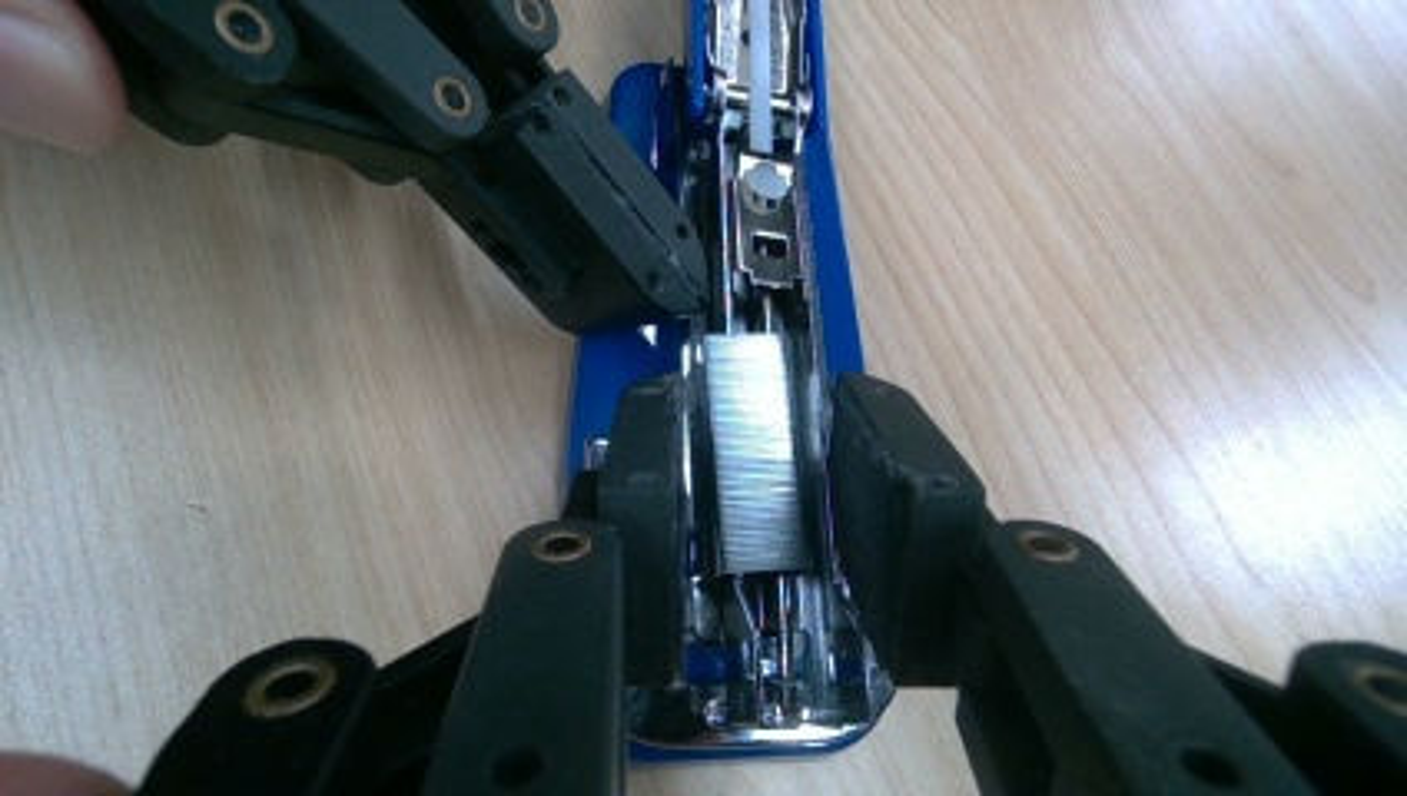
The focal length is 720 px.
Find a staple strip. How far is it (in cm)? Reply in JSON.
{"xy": [754, 456], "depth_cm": 9.0}
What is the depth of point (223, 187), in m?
0.13
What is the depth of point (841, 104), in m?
0.18
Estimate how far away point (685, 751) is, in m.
0.11
